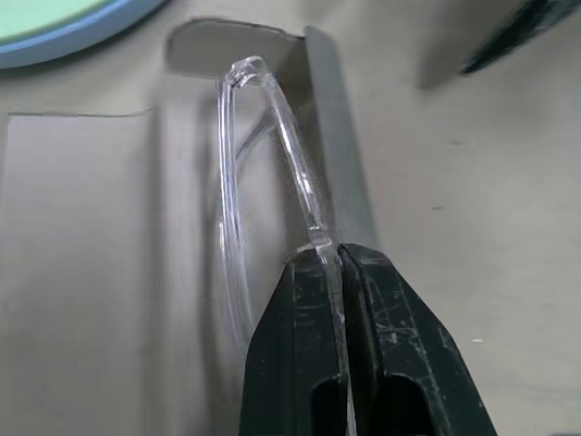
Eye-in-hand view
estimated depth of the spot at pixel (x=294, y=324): 6.9 cm
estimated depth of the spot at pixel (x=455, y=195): 14.5 cm
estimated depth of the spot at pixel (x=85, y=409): 11.7 cm
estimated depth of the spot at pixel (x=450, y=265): 13.8 cm
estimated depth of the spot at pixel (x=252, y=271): 12.8 cm
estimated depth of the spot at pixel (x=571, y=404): 12.7 cm
